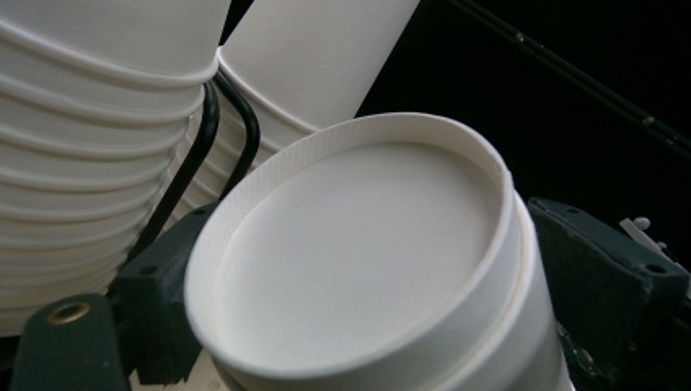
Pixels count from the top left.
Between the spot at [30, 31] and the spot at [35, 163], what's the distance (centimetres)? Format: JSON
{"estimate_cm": 4.0}

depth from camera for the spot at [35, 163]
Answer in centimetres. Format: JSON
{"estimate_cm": 10.5}

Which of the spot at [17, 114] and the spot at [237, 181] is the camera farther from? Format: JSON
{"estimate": "spot at [237, 181]"}

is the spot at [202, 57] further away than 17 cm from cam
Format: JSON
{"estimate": false}

